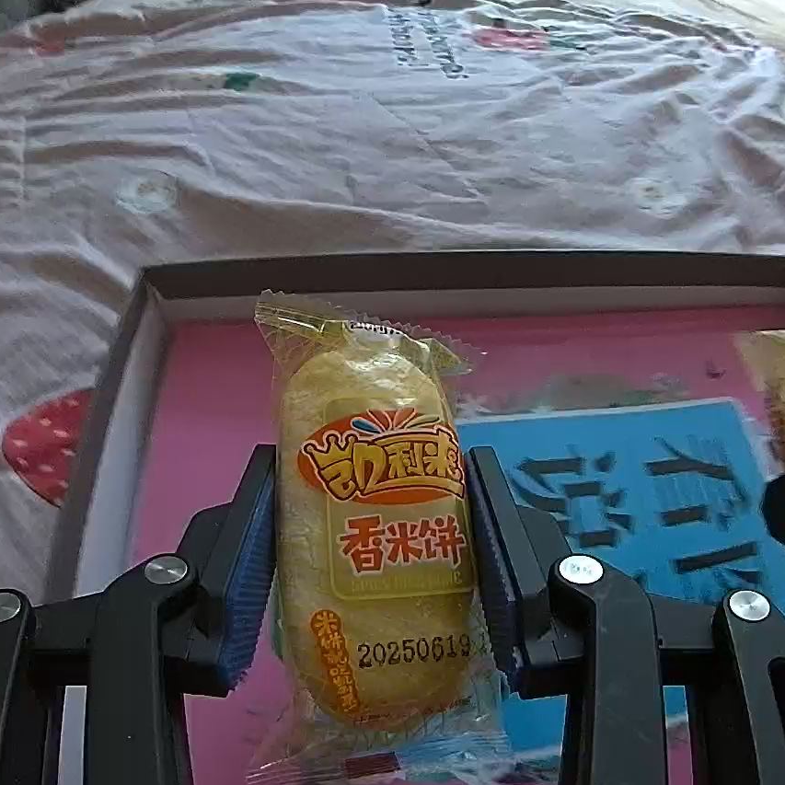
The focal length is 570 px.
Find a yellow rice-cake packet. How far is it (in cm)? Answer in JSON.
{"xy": [375, 513], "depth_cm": 9.9}
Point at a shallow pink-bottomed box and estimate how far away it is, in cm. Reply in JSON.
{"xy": [462, 271], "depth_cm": 21.6}
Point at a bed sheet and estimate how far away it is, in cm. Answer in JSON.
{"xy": [389, 144], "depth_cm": 30.5}
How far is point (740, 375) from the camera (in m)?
0.203
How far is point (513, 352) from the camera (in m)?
0.212
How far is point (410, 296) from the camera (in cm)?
21.8
